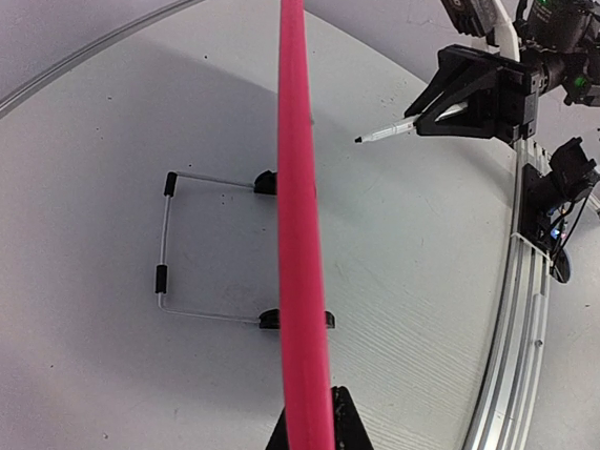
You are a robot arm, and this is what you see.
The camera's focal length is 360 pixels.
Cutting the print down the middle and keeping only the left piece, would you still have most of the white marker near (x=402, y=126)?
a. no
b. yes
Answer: a
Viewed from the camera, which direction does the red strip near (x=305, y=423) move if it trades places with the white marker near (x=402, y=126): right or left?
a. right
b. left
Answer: a
